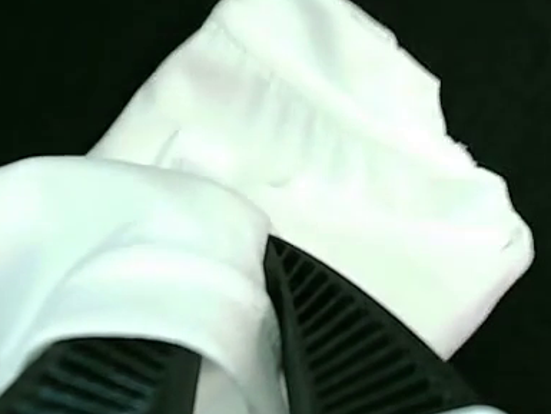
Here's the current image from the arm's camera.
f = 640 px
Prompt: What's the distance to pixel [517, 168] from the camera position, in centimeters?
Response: That's 16.8 centimeters.

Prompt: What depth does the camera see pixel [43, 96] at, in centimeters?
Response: 19.1 centimeters.

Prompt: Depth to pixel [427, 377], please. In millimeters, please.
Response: Pixel [427, 377] sits about 91 millimeters away.

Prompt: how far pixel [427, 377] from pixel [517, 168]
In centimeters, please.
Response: Estimated: 9.5 centimeters.

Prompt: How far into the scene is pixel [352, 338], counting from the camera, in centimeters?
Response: About 10.0 centimeters from the camera.

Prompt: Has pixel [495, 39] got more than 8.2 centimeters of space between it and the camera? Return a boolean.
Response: true

